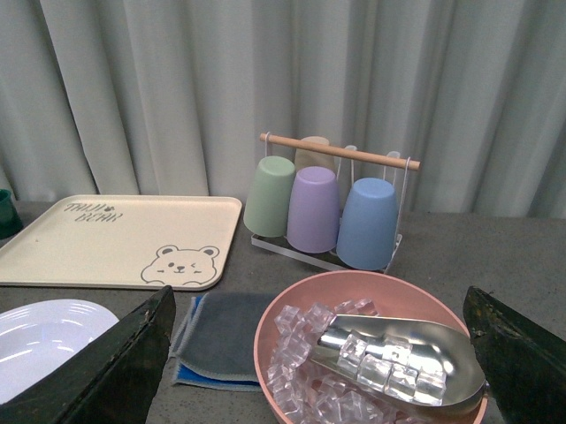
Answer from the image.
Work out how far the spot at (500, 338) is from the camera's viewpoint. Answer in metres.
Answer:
0.085
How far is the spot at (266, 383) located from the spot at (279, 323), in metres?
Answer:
0.063
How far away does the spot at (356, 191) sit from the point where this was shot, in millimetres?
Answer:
441
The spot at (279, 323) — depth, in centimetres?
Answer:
35.5
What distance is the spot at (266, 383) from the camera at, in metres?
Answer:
0.305
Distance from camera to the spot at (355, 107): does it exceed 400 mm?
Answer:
Yes
